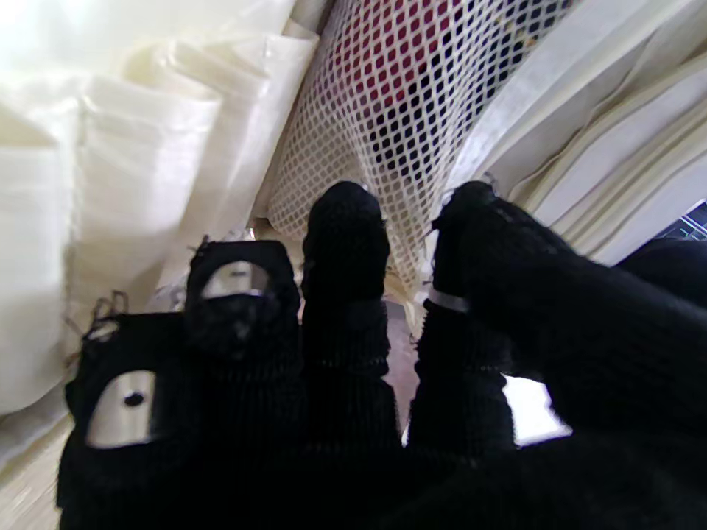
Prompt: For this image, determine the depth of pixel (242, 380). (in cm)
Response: Estimated at 7.0cm.

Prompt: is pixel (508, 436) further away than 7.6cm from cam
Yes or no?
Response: Yes

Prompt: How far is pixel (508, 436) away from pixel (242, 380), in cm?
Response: I'd say 6.8cm.

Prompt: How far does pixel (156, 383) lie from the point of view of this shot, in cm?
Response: 6.3cm from the camera.

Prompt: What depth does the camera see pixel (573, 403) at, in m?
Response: It's about 0.064m away.

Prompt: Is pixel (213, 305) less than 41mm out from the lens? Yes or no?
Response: No

